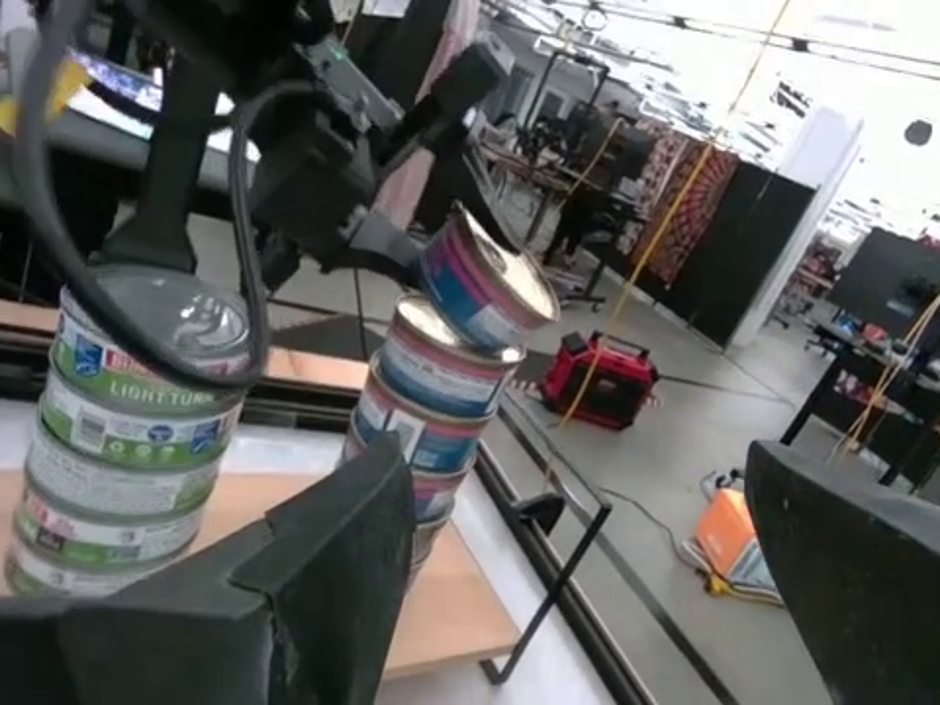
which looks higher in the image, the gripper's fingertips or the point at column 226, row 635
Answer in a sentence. In the image, the gripper's fingertips appear higher than the point at column 226, row 635.
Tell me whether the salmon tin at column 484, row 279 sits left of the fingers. yep
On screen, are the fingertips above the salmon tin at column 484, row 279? Nope.
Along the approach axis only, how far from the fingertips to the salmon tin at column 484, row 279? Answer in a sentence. Depth-wise, along the approach, the salmon tin at column 484, row 279 lies in front of the fingers by 24.8 cm.
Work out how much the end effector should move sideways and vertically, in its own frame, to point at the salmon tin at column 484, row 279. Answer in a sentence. The sideways and vertical offset from the gripper's axis to the salmon tin at column 484, row 279 is 3.9 cm left and 2.7 cm down.
